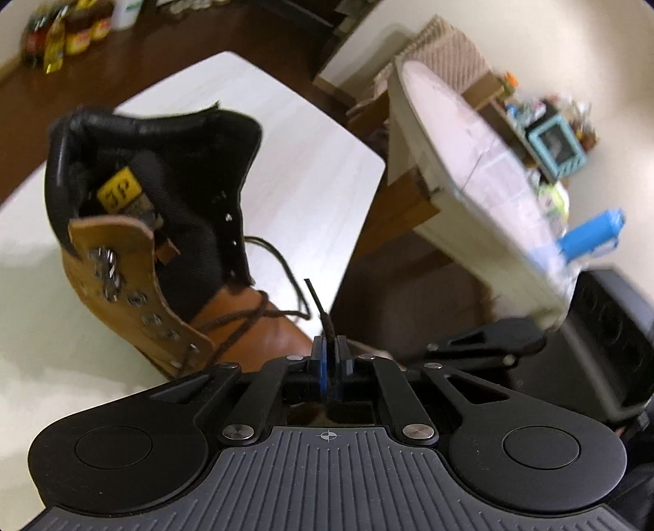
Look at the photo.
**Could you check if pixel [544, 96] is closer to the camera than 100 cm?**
no

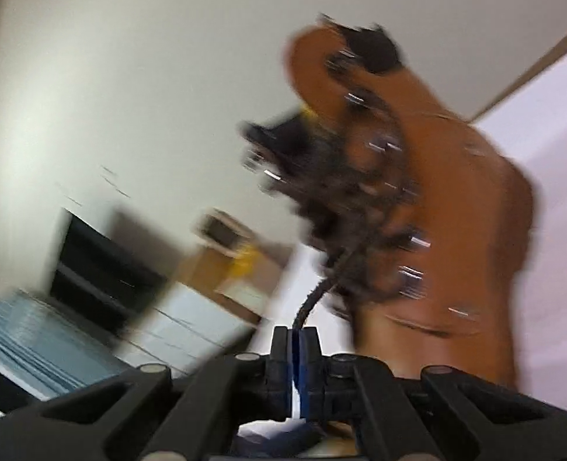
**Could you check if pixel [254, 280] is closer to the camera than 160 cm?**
no

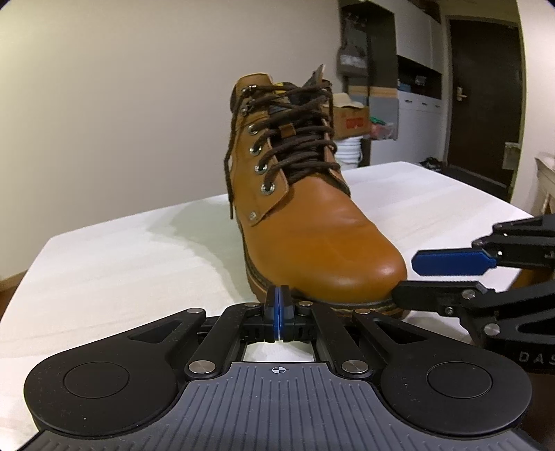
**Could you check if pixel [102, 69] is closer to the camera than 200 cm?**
yes

